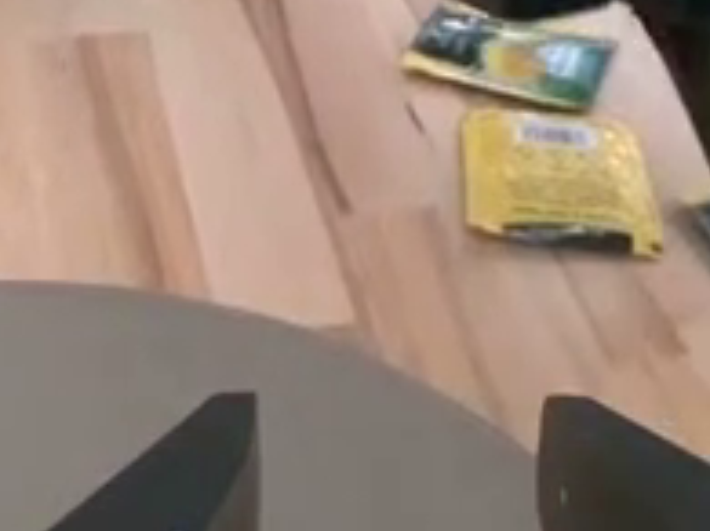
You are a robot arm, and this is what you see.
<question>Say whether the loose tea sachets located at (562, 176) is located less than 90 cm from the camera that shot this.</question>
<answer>yes</answer>
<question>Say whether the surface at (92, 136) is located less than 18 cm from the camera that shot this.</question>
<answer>no</answer>
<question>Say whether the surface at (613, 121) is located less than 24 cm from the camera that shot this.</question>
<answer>no</answer>
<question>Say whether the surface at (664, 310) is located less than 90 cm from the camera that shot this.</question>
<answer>yes</answer>
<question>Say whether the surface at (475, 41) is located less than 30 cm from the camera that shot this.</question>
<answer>no</answer>
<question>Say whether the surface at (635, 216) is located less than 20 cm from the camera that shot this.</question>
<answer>no</answer>
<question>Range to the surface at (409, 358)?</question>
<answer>35.0 cm</answer>
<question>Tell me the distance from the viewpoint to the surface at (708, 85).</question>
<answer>36.0 cm</answer>
